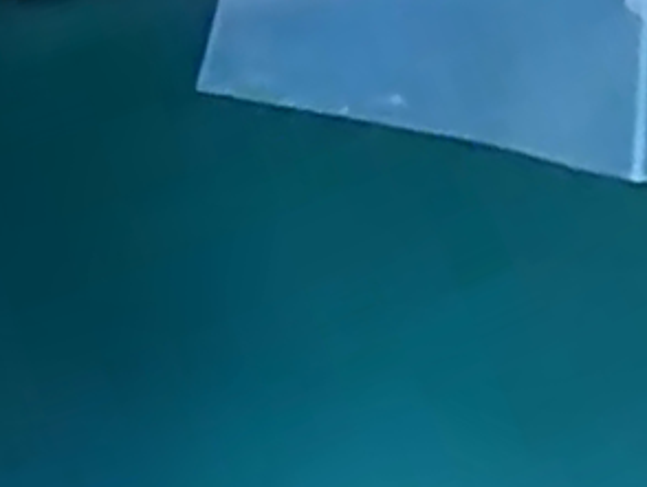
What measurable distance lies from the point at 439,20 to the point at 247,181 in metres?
0.069

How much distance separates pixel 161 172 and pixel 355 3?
71 mm

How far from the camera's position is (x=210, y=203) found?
0.370 meters

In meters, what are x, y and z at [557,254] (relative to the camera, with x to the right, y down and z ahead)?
(0.058, 0.003, 0.362)

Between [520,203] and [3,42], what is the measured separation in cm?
15.4

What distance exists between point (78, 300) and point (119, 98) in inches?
2.22

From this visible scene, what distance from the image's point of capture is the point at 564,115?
0.372 metres

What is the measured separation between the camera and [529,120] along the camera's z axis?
1.214 feet

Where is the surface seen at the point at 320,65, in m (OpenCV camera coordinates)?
(-0.001, -0.048, 0.378)

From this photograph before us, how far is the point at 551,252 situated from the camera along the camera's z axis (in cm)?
36.2

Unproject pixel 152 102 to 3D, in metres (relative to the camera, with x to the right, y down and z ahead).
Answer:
(-0.046, -0.038, 0.378)

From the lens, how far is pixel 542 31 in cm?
38.2

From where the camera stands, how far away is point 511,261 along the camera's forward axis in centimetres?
36.1

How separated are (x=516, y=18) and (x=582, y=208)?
0.186 ft

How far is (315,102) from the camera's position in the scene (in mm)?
368

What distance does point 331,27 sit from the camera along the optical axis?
15.11 inches

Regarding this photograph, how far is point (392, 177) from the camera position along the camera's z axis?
362mm

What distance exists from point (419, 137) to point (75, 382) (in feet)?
0.368
